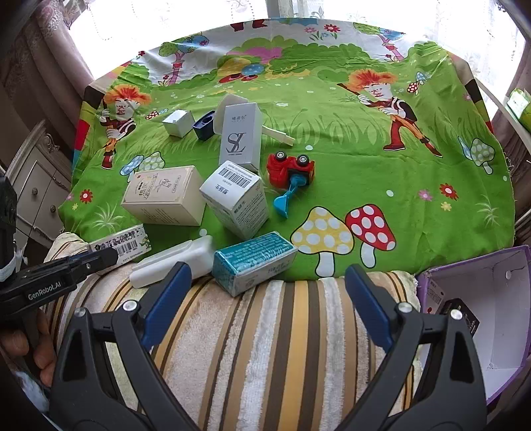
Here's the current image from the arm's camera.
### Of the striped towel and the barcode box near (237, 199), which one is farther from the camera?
Farther: the barcode box

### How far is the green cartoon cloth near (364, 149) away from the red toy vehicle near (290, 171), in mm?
The distance is about 124 millimeters.

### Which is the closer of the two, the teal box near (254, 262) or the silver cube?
The teal box, I think.

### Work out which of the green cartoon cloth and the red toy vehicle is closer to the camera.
the red toy vehicle

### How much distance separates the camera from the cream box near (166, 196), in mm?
Around 194 millimeters.

